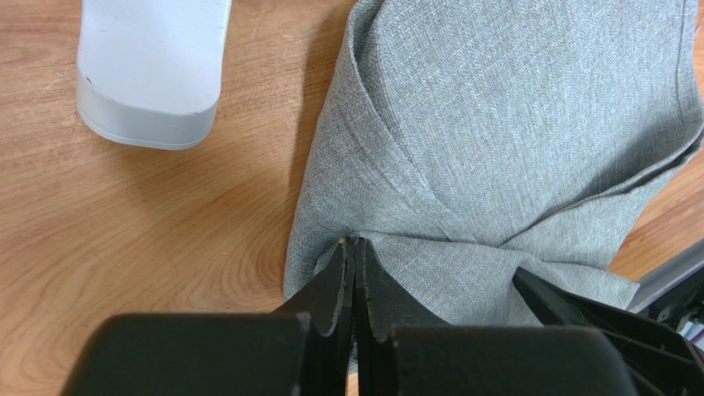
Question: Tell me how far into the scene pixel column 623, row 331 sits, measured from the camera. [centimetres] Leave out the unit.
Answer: 17.8

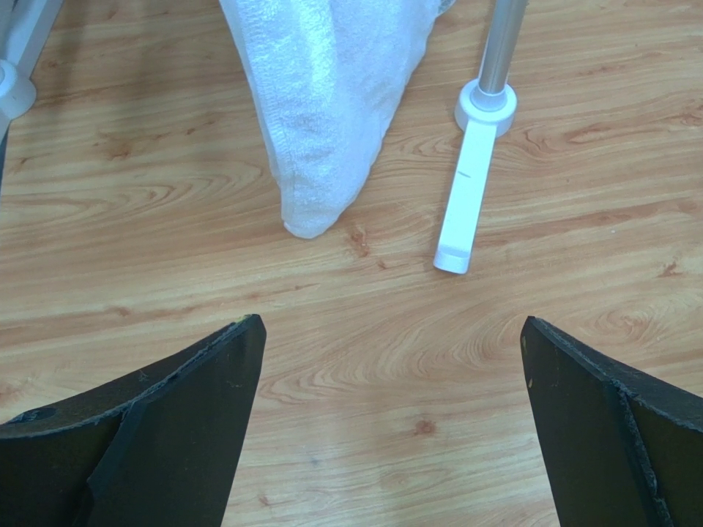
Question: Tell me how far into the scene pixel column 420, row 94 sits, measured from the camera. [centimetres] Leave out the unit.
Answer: 49.6

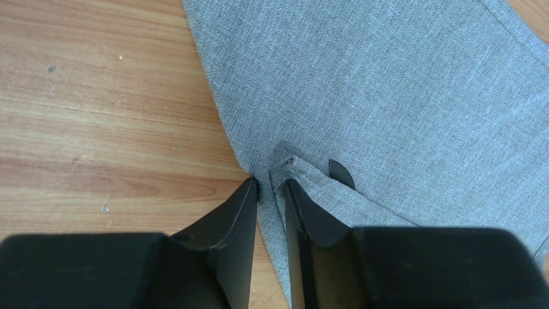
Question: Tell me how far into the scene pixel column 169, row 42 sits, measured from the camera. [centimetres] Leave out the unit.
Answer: 11.8

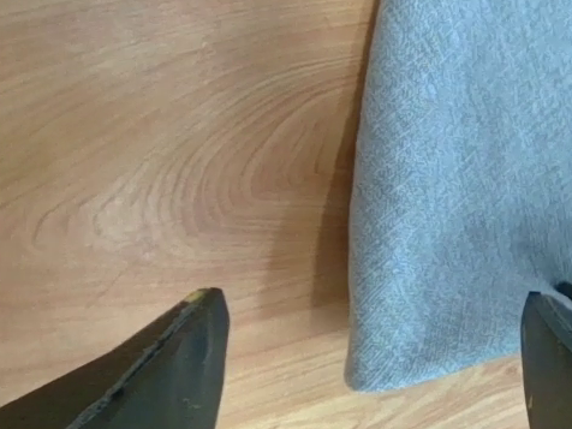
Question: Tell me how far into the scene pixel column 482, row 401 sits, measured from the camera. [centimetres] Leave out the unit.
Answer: 28.7

